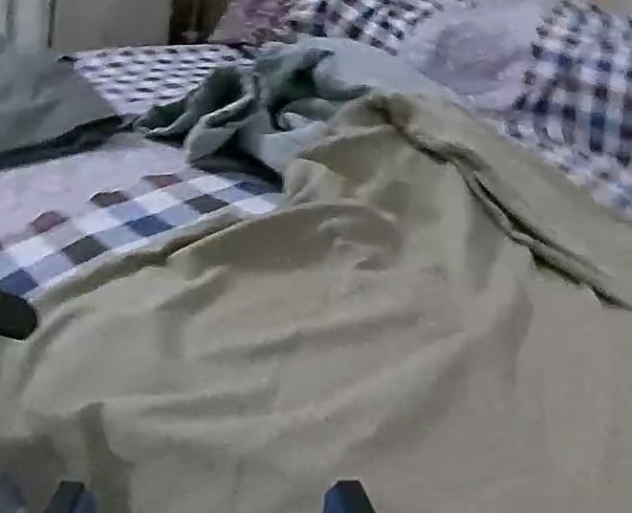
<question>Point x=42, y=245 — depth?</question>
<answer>325 mm</answer>
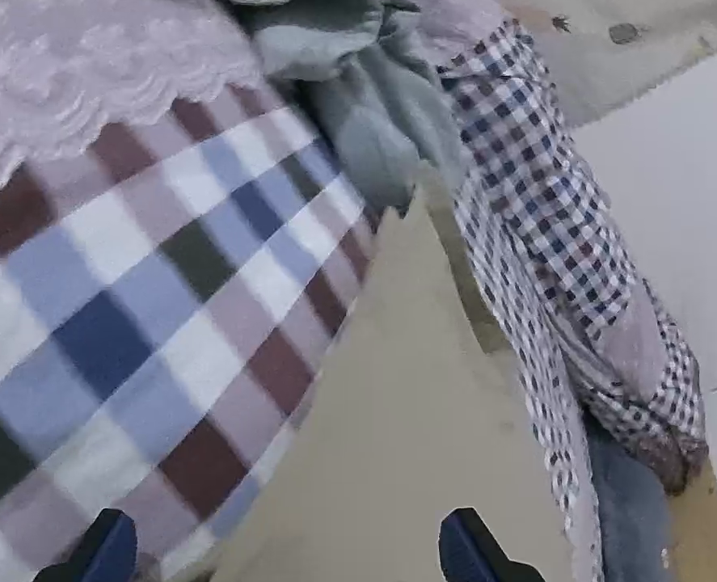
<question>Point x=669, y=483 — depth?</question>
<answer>1191 mm</answer>
